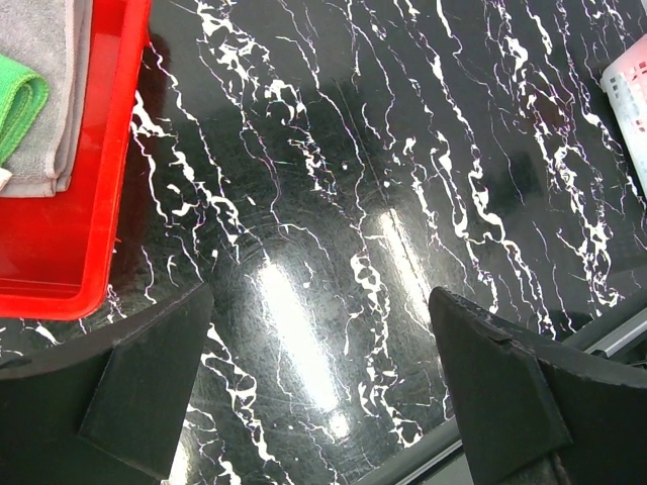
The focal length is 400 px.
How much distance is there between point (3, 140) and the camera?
11.01 inches

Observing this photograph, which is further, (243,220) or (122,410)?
(243,220)

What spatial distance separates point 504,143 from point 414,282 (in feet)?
0.681

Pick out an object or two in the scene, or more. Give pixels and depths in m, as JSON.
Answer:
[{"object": "grey towel", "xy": [55, 91], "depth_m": 0.302}]

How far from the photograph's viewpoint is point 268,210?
0.375m

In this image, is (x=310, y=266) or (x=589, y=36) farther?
(x=589, y=36)

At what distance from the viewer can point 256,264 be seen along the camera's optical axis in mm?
367

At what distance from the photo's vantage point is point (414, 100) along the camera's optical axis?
1.427 feet

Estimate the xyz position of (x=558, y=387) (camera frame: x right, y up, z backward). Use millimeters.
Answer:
(41, -25, -68)

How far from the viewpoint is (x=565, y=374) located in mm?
70

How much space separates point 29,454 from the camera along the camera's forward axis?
2.47 inches

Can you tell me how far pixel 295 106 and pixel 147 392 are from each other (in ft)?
1.124

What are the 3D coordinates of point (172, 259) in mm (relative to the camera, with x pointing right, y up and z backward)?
(-134, -11, -345)

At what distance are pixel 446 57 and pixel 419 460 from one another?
17.51 inches

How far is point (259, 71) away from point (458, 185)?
0.245 meters

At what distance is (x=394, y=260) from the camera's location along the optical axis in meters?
0.412

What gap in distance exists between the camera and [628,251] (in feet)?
1.704

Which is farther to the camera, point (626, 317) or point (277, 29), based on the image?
point (626, 317)
